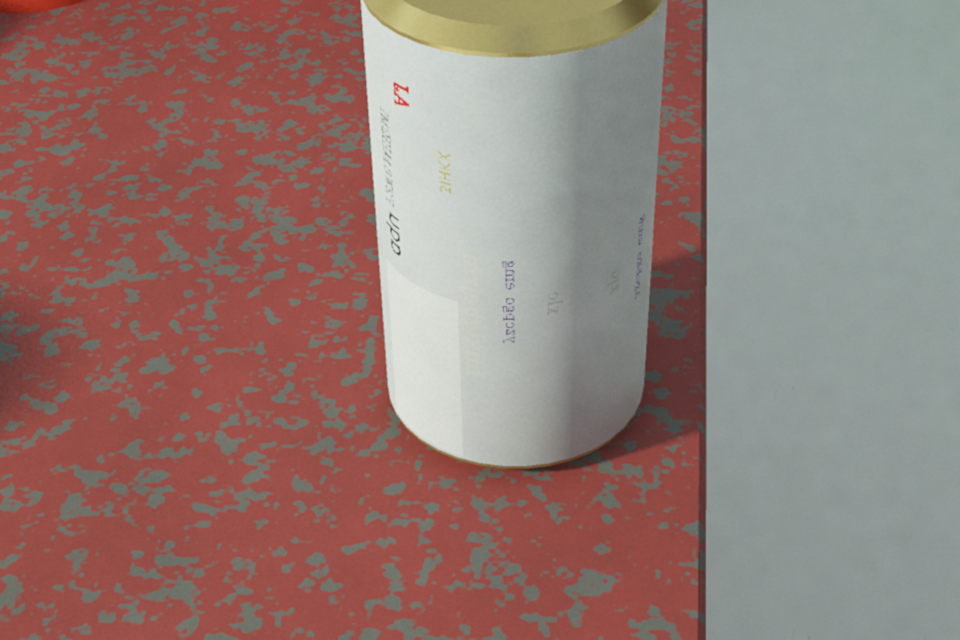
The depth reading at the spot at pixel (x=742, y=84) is 80.3 inches.
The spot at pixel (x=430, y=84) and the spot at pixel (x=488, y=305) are 2.2 inches apart.
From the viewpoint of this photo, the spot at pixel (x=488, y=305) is 14.0 inches away.
